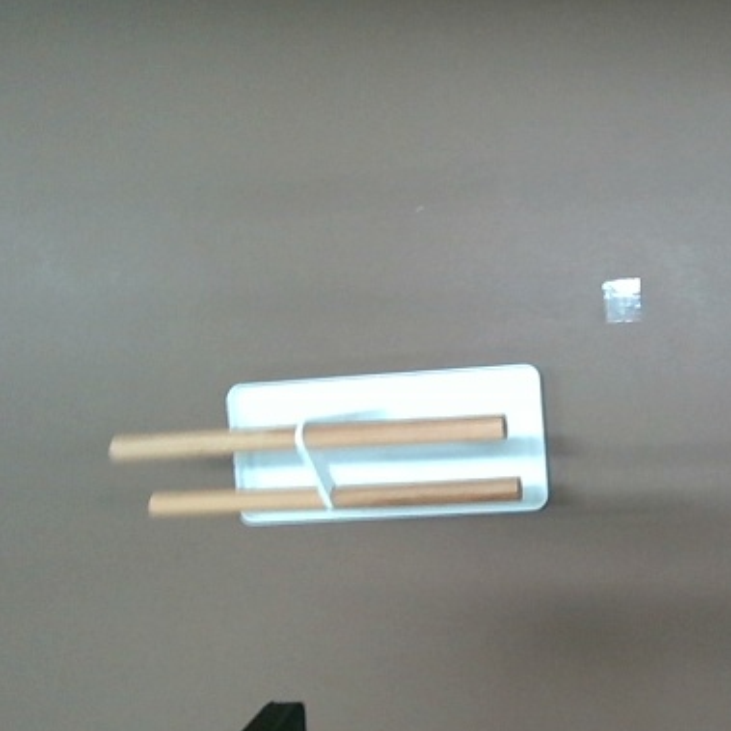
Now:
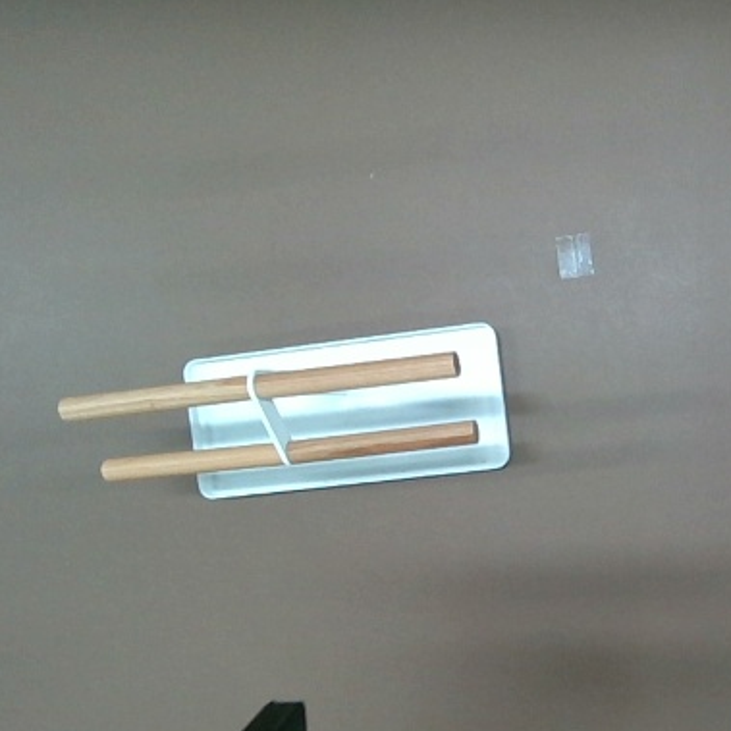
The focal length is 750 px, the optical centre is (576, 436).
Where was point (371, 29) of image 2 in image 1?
[424, 58]
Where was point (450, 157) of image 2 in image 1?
[500, 193]
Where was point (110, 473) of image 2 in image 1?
[157, 508]
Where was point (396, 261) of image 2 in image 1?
[441, 296]
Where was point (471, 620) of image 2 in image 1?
[503, 655]
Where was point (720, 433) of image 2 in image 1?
out of view
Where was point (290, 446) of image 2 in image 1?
[334, 491]
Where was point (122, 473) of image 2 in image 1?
[168, 509]
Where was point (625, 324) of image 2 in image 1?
[670, 372]
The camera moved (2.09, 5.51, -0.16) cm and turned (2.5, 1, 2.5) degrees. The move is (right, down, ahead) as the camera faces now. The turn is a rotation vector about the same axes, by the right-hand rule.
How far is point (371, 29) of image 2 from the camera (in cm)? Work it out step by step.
In image 1: (424, 58)
Lens distortion: small
Corrected for the turn = (424, 58) rotated by (-2.5, -1, -2.5) degrees = (398, 104)
Disparity in y = 104 - 29 = 75 px
Pixels from centre = 104 - 436 = -332 px
Depth = (focal length * move down - pixels from centre * move ahead) / disparity = (750 * 5.51 - (-332) * (-0.16)) / 75 = (4132.5 - 53.12) / 75 = 4079.38 / 75 = 54.4 cm
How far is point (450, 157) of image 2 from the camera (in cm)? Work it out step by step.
In image 1: (500, 193)
Lens distortion: small
Corrected for the turn = (500, 193) rotated by (-2.5, -1, -2.5) degrees = (478, 232)
Disparity in y = 232 - 157 = 75 px
Pixels from centre = 232 - 436 = -204 px
Depth = (focal length * move down - pixels from centre * move ahead) / disparity = (750 * 5.51 - (-204) * (-0.16)) / 75 = (4132.5 - 32.64) / 75 = 4099.86 / 75 = 54.7 cm
